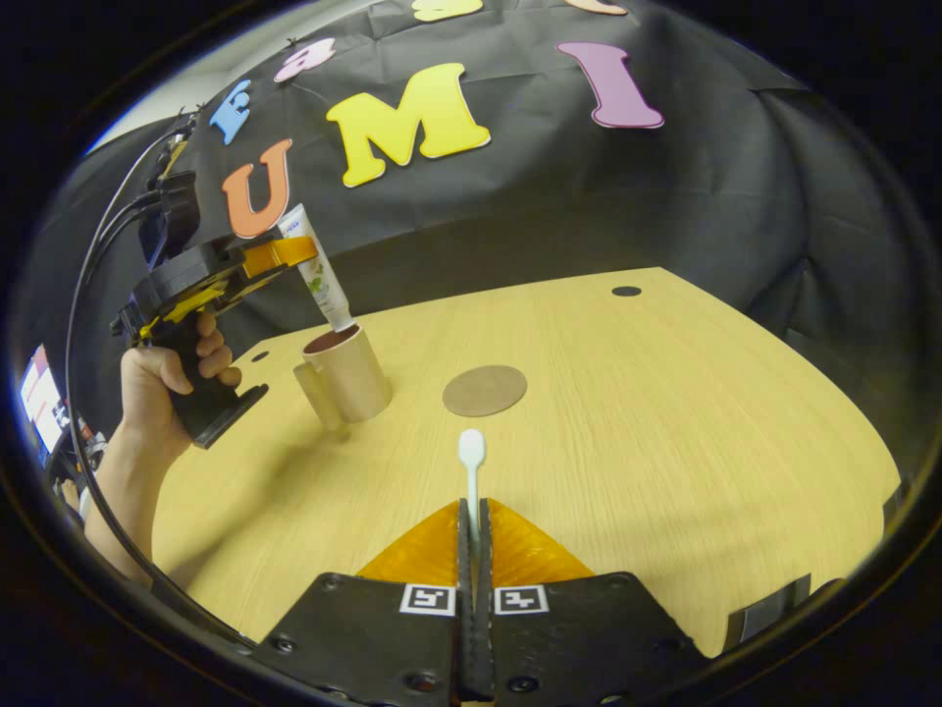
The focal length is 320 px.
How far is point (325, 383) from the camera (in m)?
0.288
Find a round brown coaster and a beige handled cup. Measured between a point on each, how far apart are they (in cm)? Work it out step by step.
Round brown coaster: at (484, 391), depth ≈ 32.5 cm
Beige handled cup: at (344, 384), depth ≈ 29.5 cm
Gap in the image plane ≈ 14.0 cm
Depth gap = 32.5 - 29.5 = 3.0 cm
Total distance = √(gap in the image plane² + depth gap²) = √(14.0² + 3.0²) = 14.3 cm
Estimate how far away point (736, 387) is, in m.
0.226
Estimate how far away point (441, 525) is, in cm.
11.2
